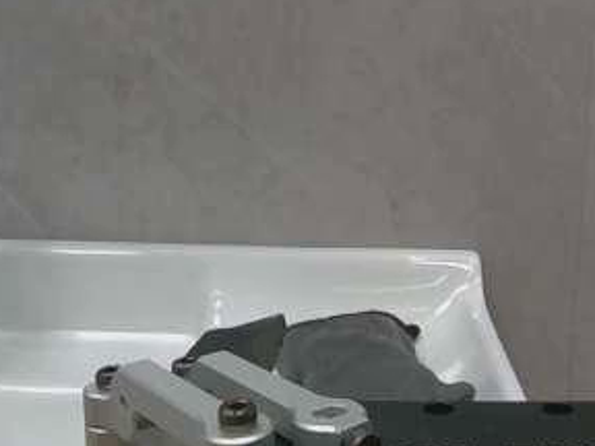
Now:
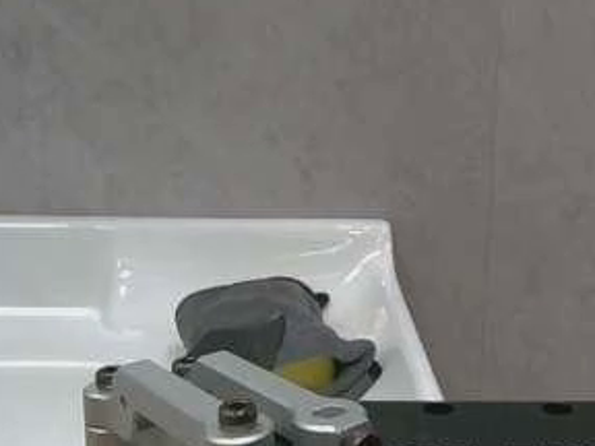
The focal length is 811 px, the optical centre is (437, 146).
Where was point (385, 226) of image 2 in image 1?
[474, 258]
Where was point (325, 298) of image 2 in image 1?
[416, 330]
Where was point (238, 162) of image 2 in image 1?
[330, 191]
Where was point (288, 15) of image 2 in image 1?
[380, 46]
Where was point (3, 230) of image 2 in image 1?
[104, 257]
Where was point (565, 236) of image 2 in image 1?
out of view
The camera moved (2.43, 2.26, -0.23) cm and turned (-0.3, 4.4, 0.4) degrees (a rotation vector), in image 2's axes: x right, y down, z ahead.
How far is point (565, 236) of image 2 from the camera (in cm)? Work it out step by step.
Match in image 1: out of view, so can't triangulate
Depth by eye ~ 72.5 cm
